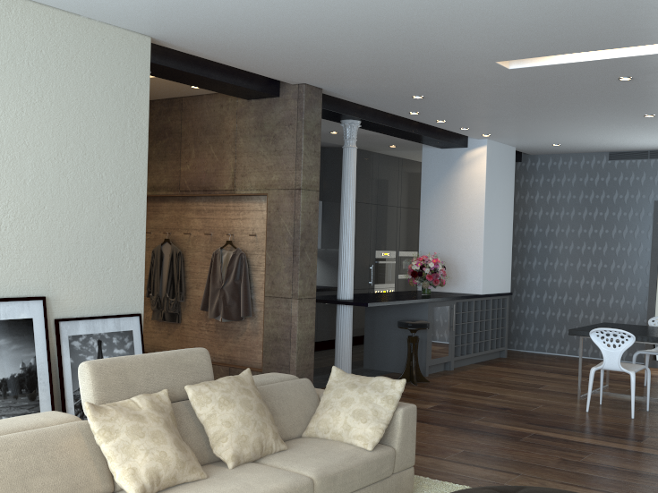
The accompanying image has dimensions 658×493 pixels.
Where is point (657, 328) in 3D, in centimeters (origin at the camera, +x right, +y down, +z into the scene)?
(358, 90, 846)

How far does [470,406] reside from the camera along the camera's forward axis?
763 centimetres

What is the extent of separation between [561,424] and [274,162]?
3.55m

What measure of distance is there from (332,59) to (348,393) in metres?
2.87

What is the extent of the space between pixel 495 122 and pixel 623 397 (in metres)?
3.36

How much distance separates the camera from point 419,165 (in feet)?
44.1

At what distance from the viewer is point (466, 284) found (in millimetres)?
10546

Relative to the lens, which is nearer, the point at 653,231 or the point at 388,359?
the point at 388,359

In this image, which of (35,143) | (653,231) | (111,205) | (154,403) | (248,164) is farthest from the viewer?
(653,231)

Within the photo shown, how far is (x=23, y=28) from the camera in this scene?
5.07 meters

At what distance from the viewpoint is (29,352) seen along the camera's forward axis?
506 centimetres

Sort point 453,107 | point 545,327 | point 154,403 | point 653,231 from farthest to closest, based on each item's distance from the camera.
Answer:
point 545,327 → point 653,231 → point 453,107 → point 154,403

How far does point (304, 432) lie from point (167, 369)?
3.26ft

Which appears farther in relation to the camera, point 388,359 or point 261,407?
point 388,359

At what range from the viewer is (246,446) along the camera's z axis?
4086 mm

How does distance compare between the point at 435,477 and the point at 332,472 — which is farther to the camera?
the point at 435,477

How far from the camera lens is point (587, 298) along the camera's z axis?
37.3 feet

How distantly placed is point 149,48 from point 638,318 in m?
7.98

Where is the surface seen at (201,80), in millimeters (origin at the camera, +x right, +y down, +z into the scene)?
(-1076, -1413, 6843)

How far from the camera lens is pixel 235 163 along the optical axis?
7.79 m

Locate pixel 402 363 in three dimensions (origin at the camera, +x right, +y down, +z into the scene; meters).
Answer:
(0.89, 1.42, 9.56)

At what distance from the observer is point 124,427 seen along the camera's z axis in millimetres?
3595

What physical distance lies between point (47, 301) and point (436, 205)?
6.57 meters
